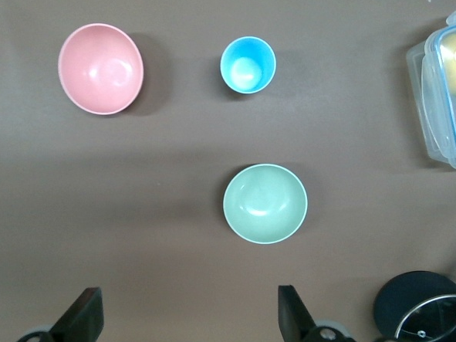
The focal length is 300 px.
Is the blue bowl at (248,66) on the gripper's right or left side?
right
So is the green bowl at (265,201) left of the fingers, or right of them?
right
How far forward until the jaws are level with the blue bowl at (248,66) (cm)? Digits only.
34.7
Distance the end effector must still advance to draw level with the green bowl at (265,201) (cm)? Digits only.
36.3
